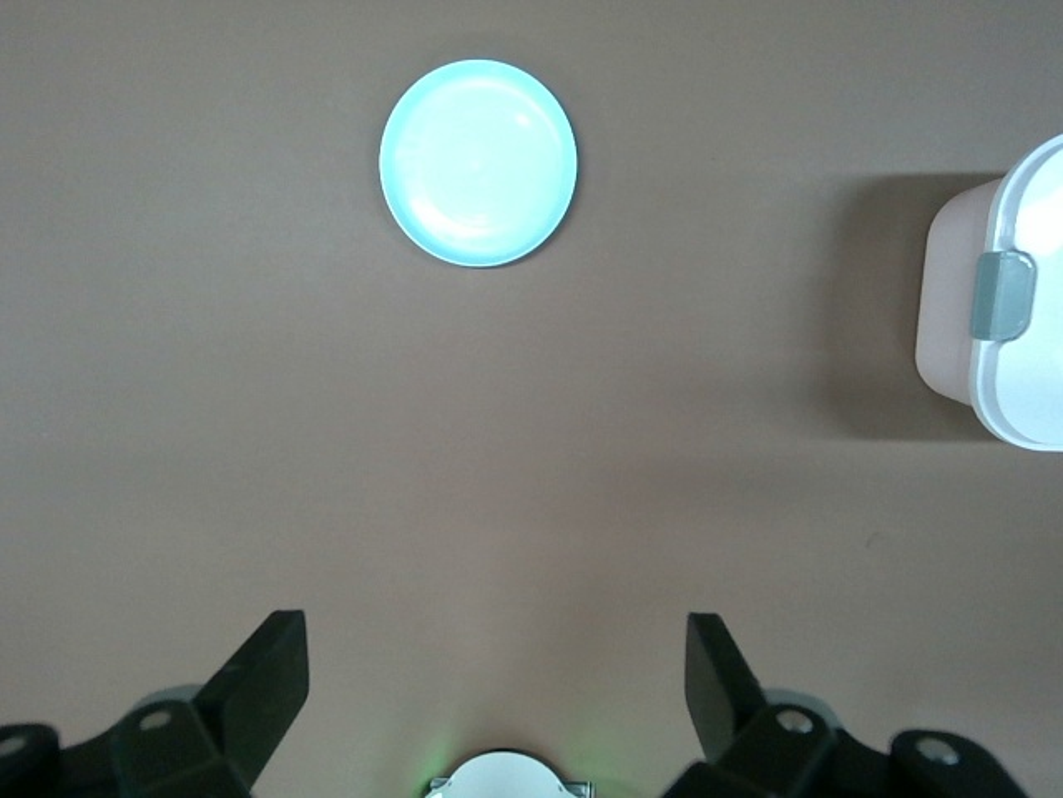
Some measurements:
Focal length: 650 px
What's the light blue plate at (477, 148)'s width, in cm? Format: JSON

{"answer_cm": 18.2}

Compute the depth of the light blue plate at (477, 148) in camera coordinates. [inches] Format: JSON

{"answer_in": 23.9}

